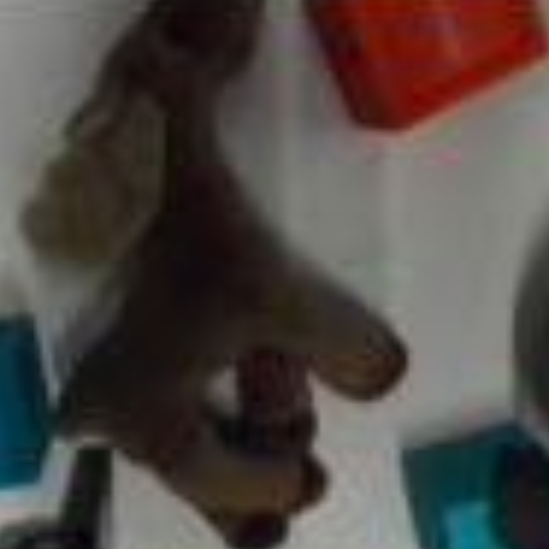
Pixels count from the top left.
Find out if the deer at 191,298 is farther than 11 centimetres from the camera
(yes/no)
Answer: Yes.
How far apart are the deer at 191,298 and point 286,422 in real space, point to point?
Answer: Approximately 7.9 centimetres.
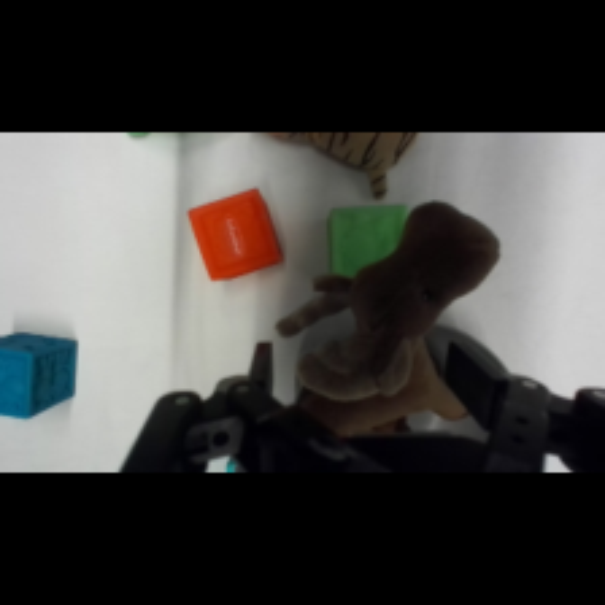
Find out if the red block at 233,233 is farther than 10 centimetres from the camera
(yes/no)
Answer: Yes.
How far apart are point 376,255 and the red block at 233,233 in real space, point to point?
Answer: Approximately 10.7 centimetres.
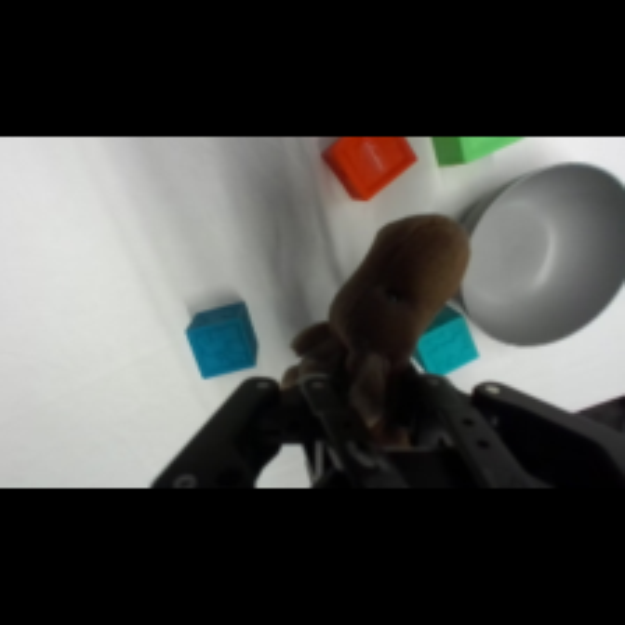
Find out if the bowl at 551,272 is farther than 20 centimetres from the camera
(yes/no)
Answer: Yes.
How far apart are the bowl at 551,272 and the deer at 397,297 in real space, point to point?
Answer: Approximately 33.4 centimetres.
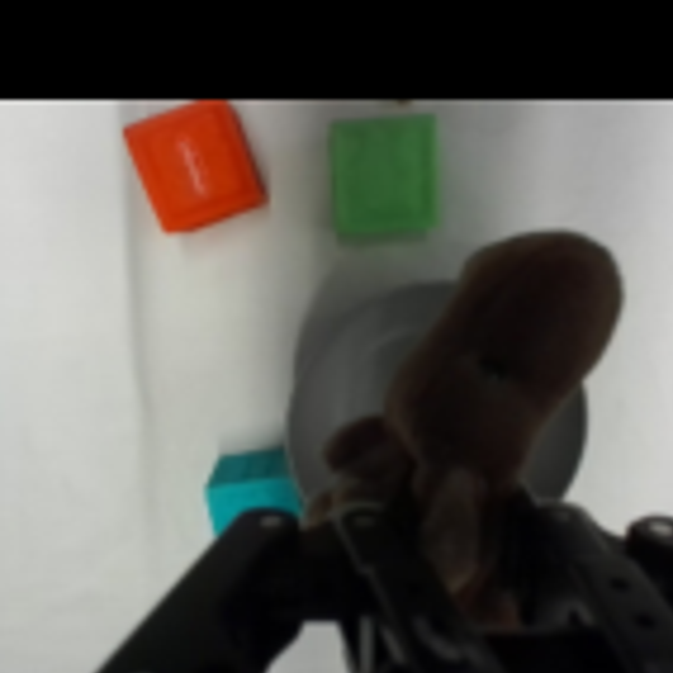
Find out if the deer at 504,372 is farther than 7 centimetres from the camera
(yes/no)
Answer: Yes.
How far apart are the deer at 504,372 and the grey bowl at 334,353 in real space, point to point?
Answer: Approximately 21.0 centimetres.
